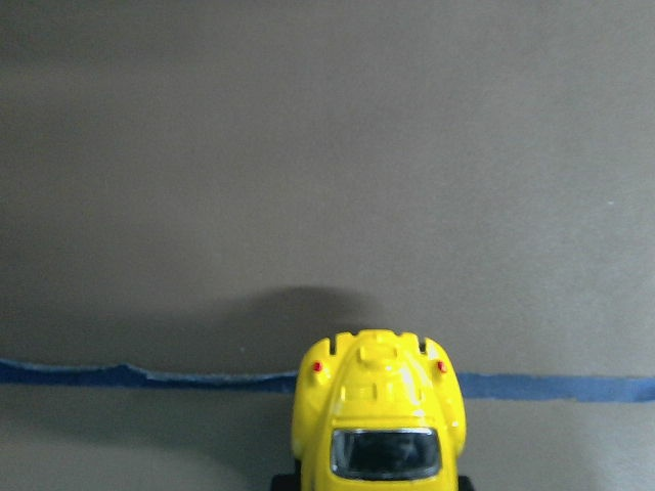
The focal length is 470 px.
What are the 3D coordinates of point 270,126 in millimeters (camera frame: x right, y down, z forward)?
(-19, -38, 151)

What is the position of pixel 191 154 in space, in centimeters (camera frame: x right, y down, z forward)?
(-4.4, -2.9, 15.2)

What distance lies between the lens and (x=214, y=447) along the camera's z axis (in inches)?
6.70

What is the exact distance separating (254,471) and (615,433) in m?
0.133

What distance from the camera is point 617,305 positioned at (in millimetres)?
164

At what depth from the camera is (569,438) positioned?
0.569 feet

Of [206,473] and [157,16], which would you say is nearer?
[157,16]

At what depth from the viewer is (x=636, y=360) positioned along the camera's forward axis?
0.553 ft

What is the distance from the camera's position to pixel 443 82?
15.0 centimetres

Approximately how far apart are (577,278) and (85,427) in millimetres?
180

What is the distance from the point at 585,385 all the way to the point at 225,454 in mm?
132

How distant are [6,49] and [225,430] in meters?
0.143

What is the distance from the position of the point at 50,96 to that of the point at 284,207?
0.080 meters

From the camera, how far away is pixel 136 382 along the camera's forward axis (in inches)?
6.50

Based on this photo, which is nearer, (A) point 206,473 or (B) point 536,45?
(B) point 536,45

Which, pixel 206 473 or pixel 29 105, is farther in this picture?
pixel 206 473

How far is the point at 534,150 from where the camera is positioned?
154 mm

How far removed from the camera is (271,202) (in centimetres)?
15.5

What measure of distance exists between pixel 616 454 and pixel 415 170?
0.131 m

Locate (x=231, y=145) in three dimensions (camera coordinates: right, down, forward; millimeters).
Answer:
(-31, -32, 152)

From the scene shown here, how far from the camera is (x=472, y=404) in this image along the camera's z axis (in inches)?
6.68
